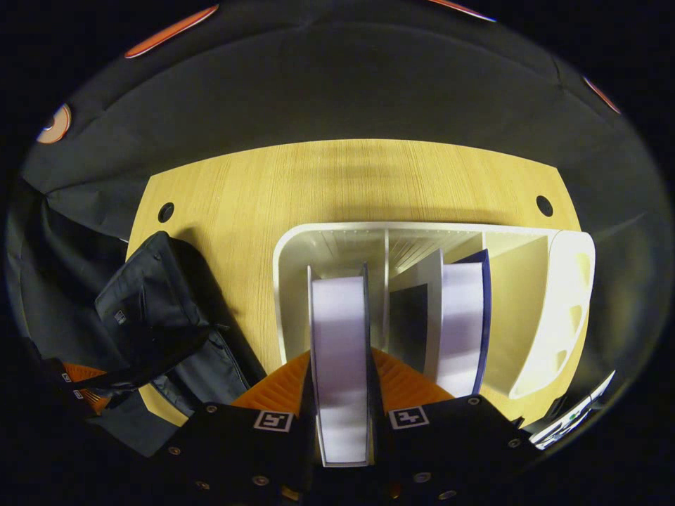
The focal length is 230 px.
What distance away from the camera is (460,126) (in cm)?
29.2

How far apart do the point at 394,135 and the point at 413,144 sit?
1.81 inches

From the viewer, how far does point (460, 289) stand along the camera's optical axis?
0.105 metres

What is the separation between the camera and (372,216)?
354 mm

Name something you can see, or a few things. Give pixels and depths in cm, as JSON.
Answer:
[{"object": "white bookshelf", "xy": [332, 235], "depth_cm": 17.1}]

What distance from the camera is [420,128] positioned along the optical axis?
32.5 centimetres

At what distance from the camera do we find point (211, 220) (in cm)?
37.9

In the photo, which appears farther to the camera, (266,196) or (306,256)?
(266,196)

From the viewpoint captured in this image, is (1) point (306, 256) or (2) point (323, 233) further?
(1) point (306, 256)

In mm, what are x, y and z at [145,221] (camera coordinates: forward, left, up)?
(410, 485, 95)

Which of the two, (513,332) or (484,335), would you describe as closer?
(484,335)

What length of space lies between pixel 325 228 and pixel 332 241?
0.028 meters

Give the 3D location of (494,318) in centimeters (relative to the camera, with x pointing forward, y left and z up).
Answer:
(23.6, -21.1, -9.7)

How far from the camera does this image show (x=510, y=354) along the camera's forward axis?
0.178 m

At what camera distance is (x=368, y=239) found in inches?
7.14

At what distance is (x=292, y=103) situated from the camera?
261 millimetres

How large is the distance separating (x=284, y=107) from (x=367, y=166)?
0.186m

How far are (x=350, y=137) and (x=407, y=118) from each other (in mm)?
122
